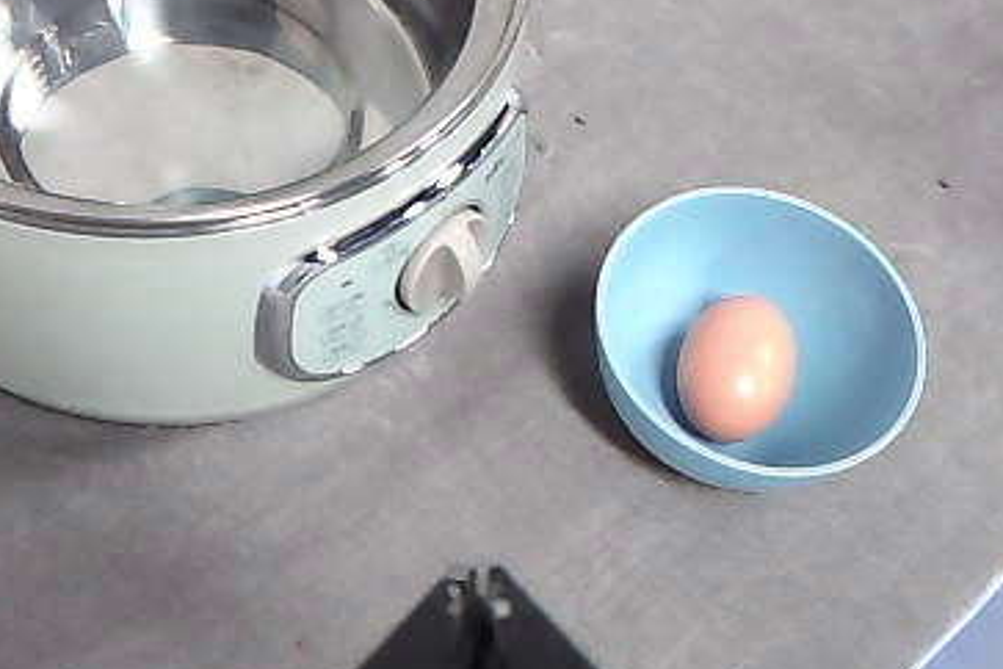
Test: the brown egg at x=741, y=355 width greater than 0.019 meters? Yes or no? -> Yes.
Checking: how far is the knob at x=446, y=264 from my camera right now? -> 0.394 meters.
If you stretched a string from the brown egg at x=741, y=355 straight to the knob at x=446, y=264, how long would it be? -> 0.124 meters.
